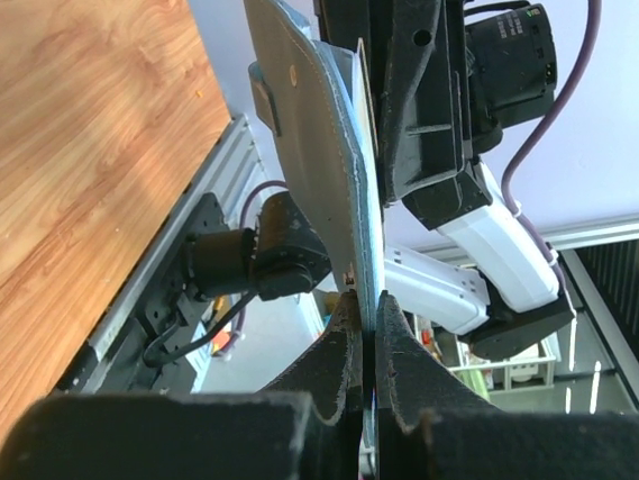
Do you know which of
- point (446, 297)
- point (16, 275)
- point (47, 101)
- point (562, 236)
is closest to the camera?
point (16, 275)

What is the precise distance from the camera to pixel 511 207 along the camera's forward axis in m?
0.413

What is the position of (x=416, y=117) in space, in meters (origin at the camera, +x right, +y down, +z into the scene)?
(0.045, -0.057, 0.224)

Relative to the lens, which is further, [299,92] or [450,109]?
[450,109]

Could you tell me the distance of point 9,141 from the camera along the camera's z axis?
12.20 inches

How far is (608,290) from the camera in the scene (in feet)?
13.910

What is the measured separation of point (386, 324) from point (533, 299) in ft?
1.376

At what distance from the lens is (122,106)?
0.430 m

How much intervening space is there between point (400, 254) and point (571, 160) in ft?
1.297

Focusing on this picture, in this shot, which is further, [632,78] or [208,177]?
[632,78]

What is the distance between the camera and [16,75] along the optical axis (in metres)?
0.324

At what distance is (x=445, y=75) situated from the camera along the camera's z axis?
0.223 meters

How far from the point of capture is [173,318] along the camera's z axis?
0.432 metres

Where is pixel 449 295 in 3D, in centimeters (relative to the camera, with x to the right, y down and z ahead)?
(13.4, 5.6, 48.5)

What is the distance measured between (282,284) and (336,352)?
34.4 centimetres

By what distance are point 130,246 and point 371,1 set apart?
0.921 ft

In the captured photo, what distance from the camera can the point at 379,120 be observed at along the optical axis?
188 millimetres

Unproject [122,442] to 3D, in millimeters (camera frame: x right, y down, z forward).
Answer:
(-13, 13, 33)

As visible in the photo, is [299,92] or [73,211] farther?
[73,211]

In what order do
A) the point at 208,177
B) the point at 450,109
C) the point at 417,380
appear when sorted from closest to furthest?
the point at 417,380 → the point at 450,109 → the point at 208,177

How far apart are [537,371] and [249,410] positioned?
4.557 meters

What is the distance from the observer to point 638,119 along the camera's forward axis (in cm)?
65.3

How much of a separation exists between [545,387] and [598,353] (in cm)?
60.2
